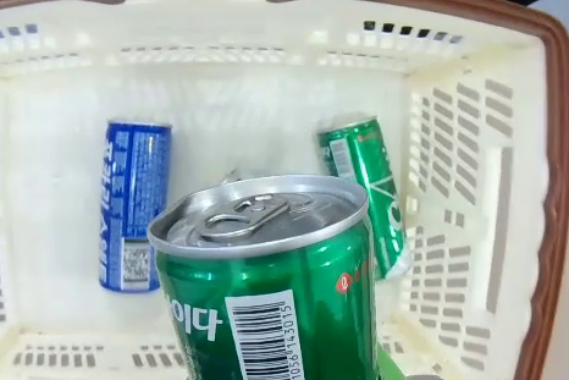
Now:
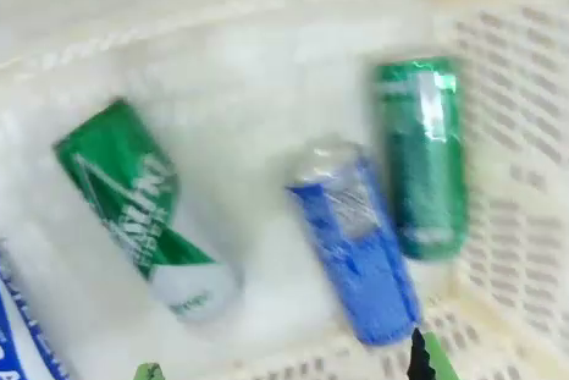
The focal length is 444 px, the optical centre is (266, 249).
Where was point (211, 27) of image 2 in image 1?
[250, 67]
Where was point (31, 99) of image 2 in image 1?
[111, 81]
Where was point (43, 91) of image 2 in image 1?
[121, 78]
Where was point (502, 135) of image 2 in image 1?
[442, 185]
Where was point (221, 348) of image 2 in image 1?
hidden
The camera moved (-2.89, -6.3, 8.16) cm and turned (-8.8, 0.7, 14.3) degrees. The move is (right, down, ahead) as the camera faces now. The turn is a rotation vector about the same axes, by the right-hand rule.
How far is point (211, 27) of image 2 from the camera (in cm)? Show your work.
Same point in image 1: (250, 67)
Lens distortion: too large to triangulate
Depth by eye ~ 24.1 cm
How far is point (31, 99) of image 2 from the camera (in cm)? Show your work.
Same point in image 1: (111, 81)
Lens distortion: too large to triangulate
Depth by eye ~ 23.6 cm
